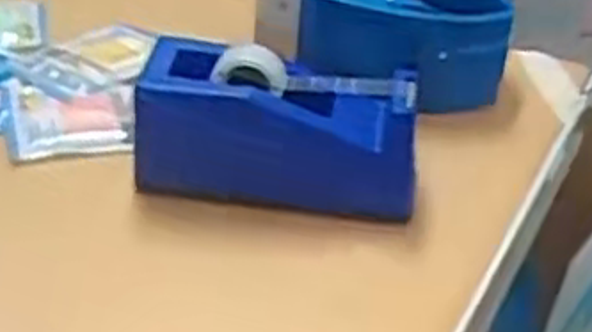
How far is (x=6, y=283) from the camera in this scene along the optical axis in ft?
2.071

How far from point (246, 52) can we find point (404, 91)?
8.4 cm

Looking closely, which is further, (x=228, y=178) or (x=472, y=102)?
(x=472, y=102)

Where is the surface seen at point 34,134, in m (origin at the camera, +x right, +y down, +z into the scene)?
(-0.145, -0.018, 0.615)

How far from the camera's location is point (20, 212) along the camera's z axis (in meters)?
0.615

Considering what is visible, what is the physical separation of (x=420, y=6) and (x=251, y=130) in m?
0.151

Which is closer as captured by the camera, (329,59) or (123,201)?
(123,201)

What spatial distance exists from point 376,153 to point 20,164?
193 mm

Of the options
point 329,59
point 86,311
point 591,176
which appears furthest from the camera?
point 591,176

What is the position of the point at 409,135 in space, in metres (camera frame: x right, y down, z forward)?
(0.059, -0.016, 0.567)

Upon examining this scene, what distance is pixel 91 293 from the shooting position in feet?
2.011

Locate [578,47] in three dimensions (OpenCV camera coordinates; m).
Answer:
(0.563, -0.237, 2.141)

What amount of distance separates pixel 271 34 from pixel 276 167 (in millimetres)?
163

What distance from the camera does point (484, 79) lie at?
2.163 ft

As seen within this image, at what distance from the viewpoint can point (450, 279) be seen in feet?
2.721

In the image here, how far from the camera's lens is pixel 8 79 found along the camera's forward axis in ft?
2.148

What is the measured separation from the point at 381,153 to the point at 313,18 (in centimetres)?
13.6

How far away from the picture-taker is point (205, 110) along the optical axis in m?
0.562

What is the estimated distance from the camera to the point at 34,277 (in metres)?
0.625

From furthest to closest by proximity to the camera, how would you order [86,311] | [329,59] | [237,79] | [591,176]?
[591,176], [329,59], [86,311], [237,79]

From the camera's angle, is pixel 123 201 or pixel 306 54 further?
pixel 306 54

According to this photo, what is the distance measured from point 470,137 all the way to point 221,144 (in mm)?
203

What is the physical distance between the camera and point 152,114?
564mm
